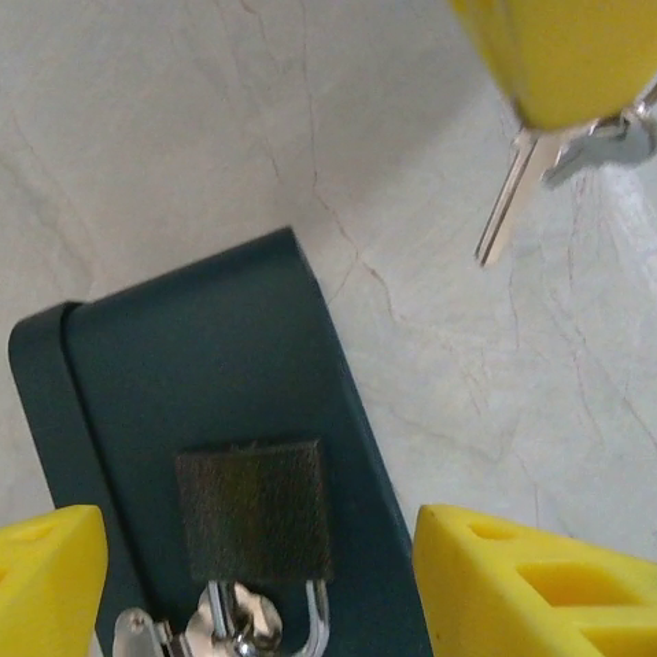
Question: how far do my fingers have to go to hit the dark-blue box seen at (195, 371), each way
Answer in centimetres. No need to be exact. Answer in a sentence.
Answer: The move is 1cm left, 1cm up and 4cm forward.

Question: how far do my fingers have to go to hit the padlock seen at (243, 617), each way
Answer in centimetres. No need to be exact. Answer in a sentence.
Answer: The move is 0cm left, 4cm down and 1cm forward.

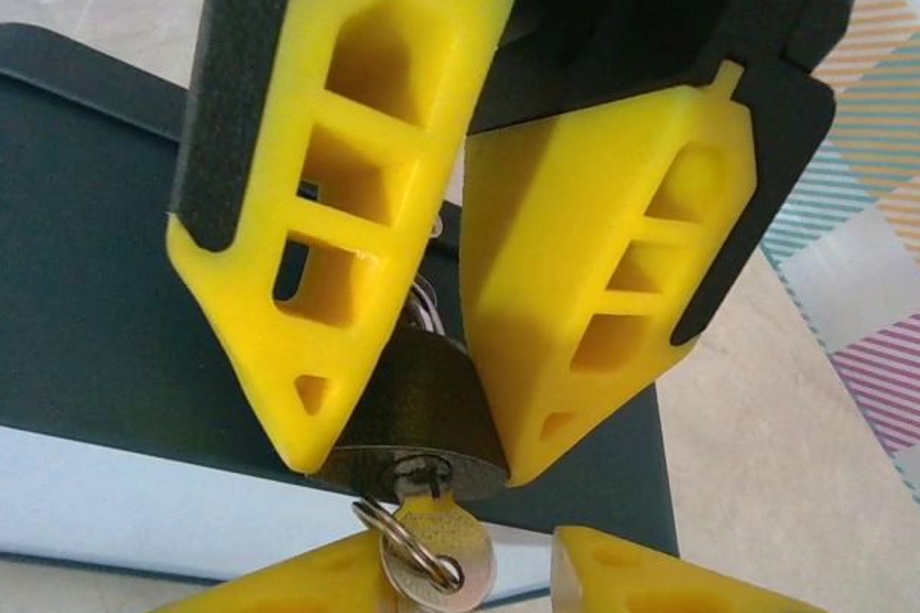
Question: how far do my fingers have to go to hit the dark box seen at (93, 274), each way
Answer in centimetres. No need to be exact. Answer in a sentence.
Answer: The move is 7cm left, 3cm up and 4cm forward.

